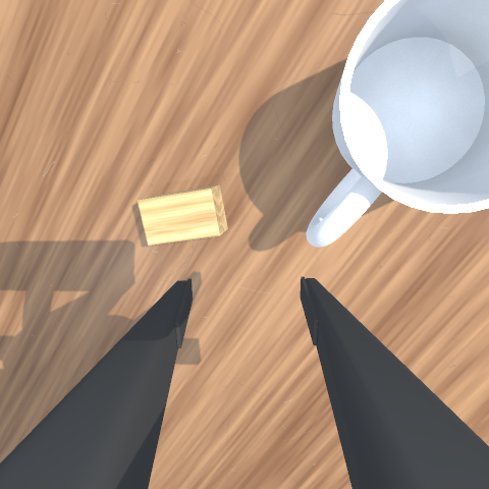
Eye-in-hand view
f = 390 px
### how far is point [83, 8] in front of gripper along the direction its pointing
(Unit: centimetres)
14.1

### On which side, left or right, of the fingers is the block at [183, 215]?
left

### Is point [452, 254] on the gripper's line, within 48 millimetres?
no

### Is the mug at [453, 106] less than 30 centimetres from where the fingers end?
yes

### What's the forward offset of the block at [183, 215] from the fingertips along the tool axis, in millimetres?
96

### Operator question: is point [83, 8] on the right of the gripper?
no

